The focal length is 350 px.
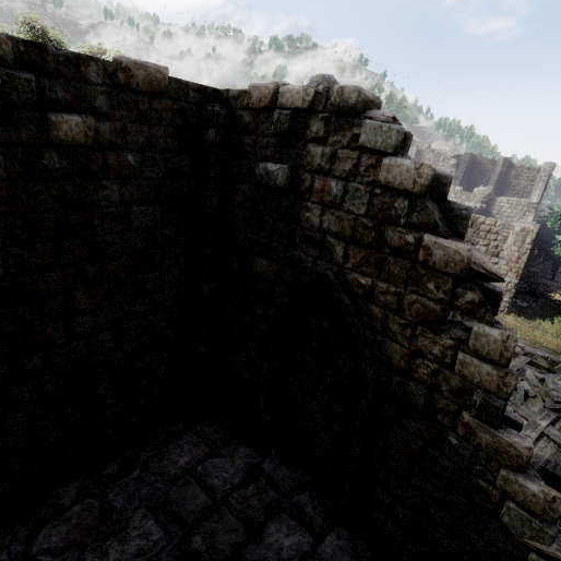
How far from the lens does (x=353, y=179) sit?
498 centimetres

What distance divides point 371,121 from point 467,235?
22.3m

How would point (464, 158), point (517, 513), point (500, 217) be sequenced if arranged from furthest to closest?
point (464, 158)
point (500, 217)
point (517, 513)

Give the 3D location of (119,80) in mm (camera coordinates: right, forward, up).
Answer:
(-2218, 4636, 2788)

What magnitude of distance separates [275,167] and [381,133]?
70.0 inches

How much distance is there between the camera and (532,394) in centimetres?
1041

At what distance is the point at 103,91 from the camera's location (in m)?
4.57

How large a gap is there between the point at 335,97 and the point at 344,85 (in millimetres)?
190

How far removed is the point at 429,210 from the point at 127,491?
22.3 ft

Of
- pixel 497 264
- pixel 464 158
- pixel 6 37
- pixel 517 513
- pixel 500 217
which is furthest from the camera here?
pixel 464 158

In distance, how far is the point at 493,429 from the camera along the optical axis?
457cm

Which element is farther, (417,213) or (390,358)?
(390,358)

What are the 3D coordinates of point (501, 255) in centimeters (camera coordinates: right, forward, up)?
(1433, 2248, 170)

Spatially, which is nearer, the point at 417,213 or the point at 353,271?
the point at 417,213

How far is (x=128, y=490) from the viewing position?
21.1 ft

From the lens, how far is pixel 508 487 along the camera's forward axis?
4.64m

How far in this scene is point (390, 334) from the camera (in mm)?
5148

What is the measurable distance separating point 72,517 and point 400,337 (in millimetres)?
5947

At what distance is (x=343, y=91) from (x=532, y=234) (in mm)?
22093

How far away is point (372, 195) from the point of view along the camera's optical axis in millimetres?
4852

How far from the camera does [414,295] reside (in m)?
4.81

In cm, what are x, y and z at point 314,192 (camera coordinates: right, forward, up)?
(55, 540, 140)
